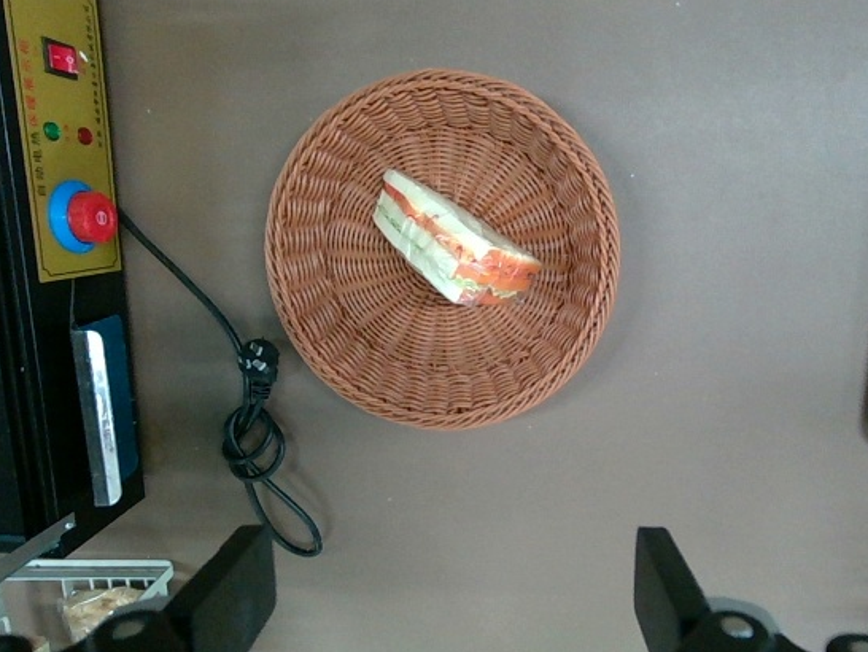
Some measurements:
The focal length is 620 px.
Operator: how far the round reddish-brown wicker basket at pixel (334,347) from gripper fingers
Use centimeters.
Robot: 40.5 centimeters.
Operator: How far do I shift left or right to line up with the sandwich (centimeters)?
Robot: Left by 2.3 centimeters.
Operator: how far up or down should you move the gripper, in its own frame, to line up on the sandwich (centimeters)?
Robot: Up by 7.3 centimeters.
Operator: Tell me how much farther the gripper must advance to line up with the sandwich. Use centimeters.
Robot: 29.0 centimeters.
